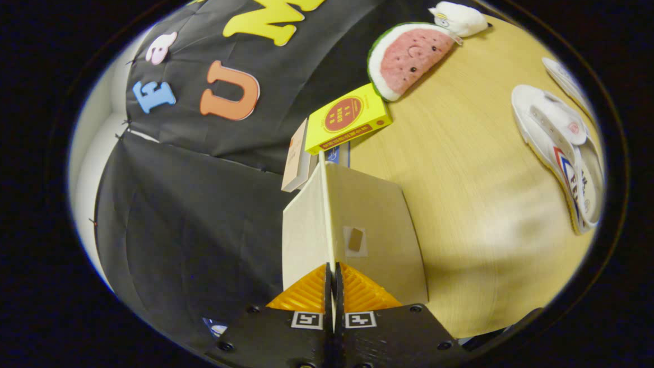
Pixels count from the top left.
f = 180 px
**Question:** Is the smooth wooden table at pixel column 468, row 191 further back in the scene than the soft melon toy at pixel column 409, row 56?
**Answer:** No.

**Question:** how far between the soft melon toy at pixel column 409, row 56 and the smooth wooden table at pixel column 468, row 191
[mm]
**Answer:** 343 mm.

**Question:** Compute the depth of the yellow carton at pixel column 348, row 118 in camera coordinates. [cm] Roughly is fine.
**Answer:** 44 cm.

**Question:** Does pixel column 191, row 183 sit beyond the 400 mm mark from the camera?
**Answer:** Yes.

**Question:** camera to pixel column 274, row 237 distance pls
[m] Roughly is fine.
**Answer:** 0.96 m.

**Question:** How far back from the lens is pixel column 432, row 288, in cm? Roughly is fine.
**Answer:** 20 cm.

